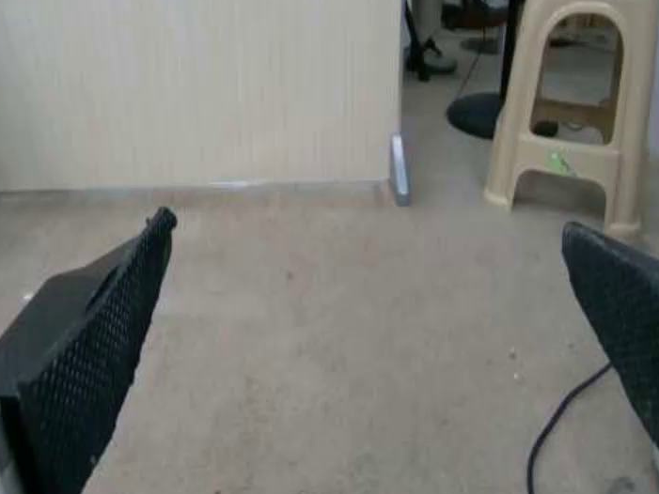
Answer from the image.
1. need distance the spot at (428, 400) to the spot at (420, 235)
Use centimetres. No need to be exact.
45
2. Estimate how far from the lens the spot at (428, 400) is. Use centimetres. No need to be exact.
71
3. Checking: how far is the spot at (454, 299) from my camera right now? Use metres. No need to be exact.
0.92
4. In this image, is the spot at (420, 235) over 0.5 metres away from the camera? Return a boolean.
true
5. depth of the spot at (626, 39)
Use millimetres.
964
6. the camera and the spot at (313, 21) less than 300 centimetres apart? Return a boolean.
true
